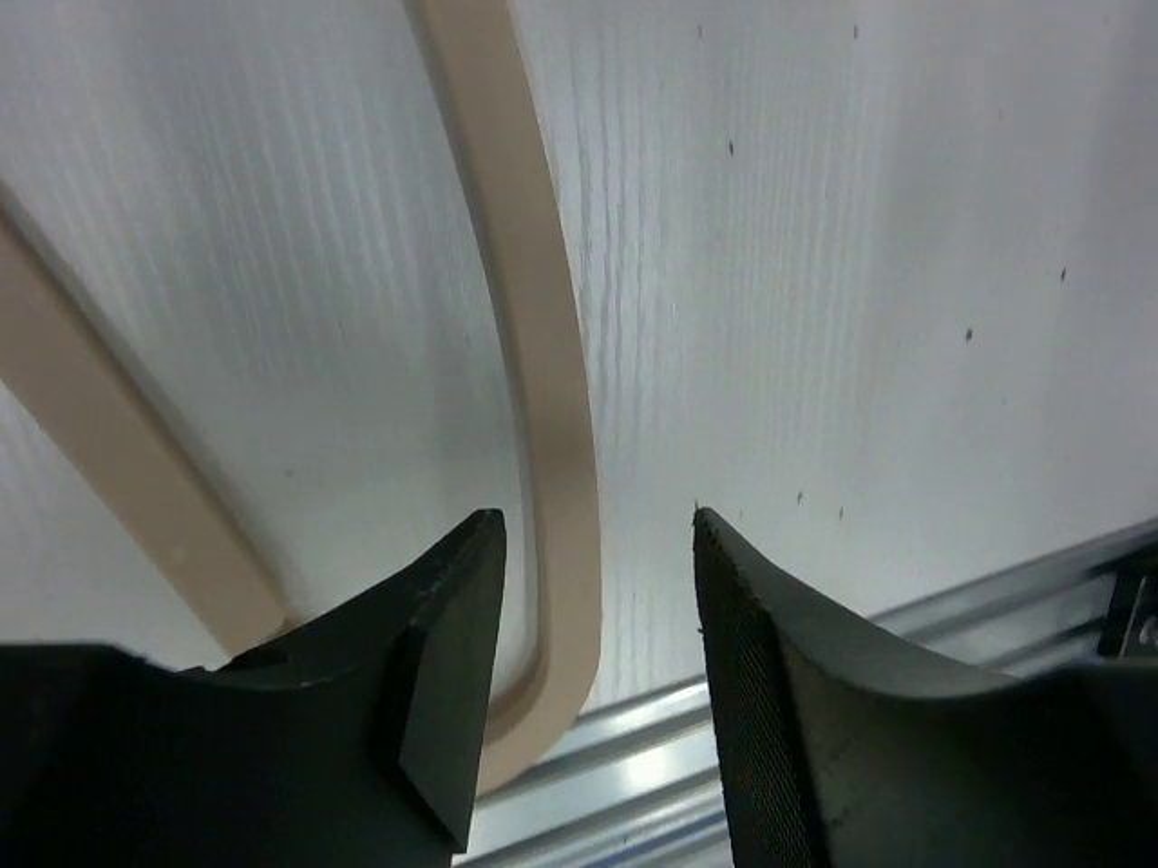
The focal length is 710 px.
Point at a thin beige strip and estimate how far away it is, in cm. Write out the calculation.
Pixel: (58, 366)
Opposite edges: (70, 457), (147, 404)
Span in pixels = √((147 − 70)² + (457 − 404)²) = 93 px
Physical span ≈ 1.8 cm
Depth = focal length × physical span ÷ span in pixels = 710 × 1.8 ÷ 93 = 13.7 cm
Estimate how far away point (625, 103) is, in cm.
15.1
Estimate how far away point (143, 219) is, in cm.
12.7
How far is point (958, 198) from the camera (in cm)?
19.3
